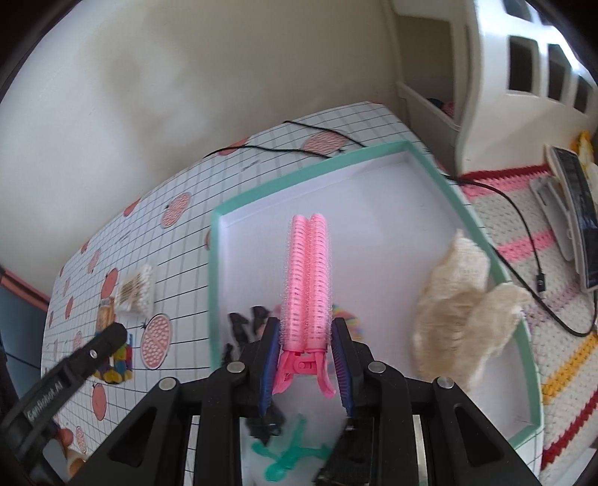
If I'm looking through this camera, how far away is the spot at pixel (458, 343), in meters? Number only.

0.115

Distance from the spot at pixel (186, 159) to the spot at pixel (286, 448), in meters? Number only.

0.560

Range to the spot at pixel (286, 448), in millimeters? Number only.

130

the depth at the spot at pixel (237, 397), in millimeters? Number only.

66

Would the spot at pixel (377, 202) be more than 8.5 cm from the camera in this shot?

yep

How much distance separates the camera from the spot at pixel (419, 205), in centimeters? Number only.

19.6

